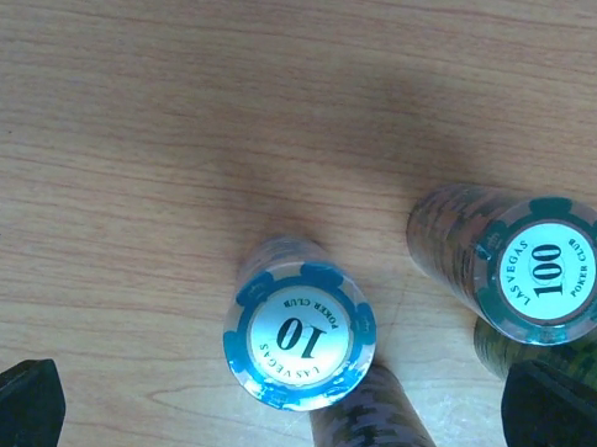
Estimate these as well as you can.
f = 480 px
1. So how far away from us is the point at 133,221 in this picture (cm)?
18.7 centimetres
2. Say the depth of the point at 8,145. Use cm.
18.1 centimetres
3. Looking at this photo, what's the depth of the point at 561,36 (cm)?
19.0 centimetres
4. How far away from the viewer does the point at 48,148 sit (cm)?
18.2 centimetres
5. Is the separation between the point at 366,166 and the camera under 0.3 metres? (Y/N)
Y
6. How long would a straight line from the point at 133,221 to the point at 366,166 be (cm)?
9.4 centimetres
